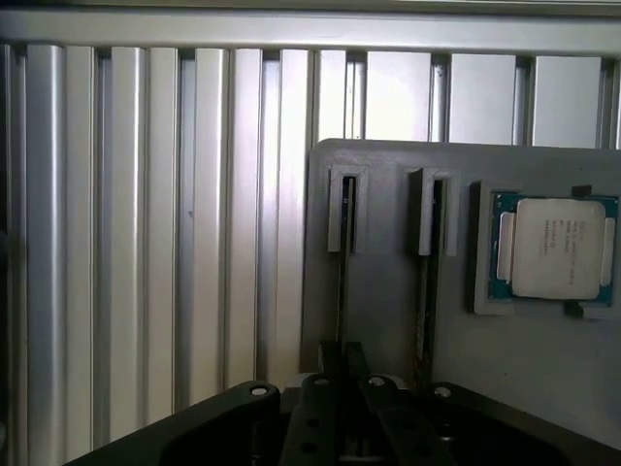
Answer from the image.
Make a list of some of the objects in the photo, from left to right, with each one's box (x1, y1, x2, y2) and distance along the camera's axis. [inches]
- gray plastic tray: [302, 140, 621, 449], 6.8 in
- silver computer processor: [510, 198, 605, 300], 6.2 in

